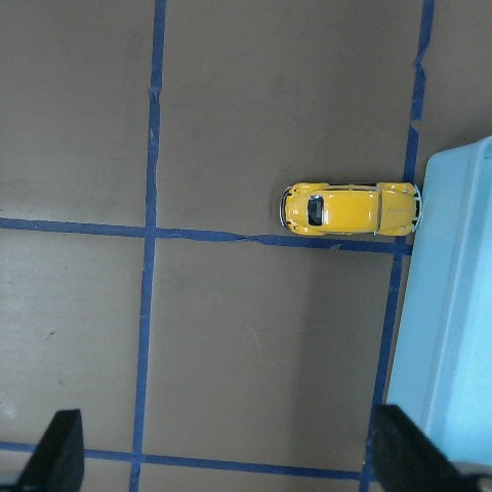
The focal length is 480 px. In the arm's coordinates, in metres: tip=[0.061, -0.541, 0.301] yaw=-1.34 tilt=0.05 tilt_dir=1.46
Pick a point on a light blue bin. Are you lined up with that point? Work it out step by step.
Light blue bin: at (451, 383)
Where the gripper would land: (216, 275)
Error right in the picture ~ 0.231 m
Error up in the picture ~ -0.113 m
Picture right, in the arm's axes = (cos(yaw), sin(yaw)) = (cos(-1.34), sin(-1.34)) = (0.229, -0.973)
Picture up, in the arm's axes = (-sin(yaw), cos(yaw)) = (0.973, 0.229)
Move = error right * picture right + error up * picture up = 0.231 * (0.229, -0.973) + (-0.113) * (0.973, 0.229) = (-0.057, -0.251) m
New position = tip + move = (0.061, -0.541) + (-0.057, -0.251) = (0.004, -0.792) m
Length of the move = sqrt((-0.057)**2 + (-0.251)**2) = 0.257 m
Lined up (within 0.02 m)? 0.257 >= 0.02, so no
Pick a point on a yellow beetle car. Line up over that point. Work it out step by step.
Yellow beetle car: at (315, 209)
Where the gripper would land: (216, 275)
Error right in the picture ~ 0.088 m
Error up in the picture ~ 0.063 m
Picture right, in the arm's axes = (cos(yaw), sin(yaw)) = (cos(-1.34), sin(-1.34)) = (0.229, -0.973)
Picture up, in the arm's axes = (-sin(yaw), cos(yaw)) = (0.973, 0.229)
Move = error right * picture right + error up * picture up = 0.088 * (0.229, -0.973) + 0.063 * (0.973, 0.229) = (0.081, -0.071) m
New position = tip + move = (0.061, -0.541) + (0.081, -0.071) = (0.142, -0.612) m
Length of the move = sqrt(0.081**2 + (-0.071)**2) = 0.108 m
Lined up before the move (within 0.02 m)? 0.108 >= 0.02, so no
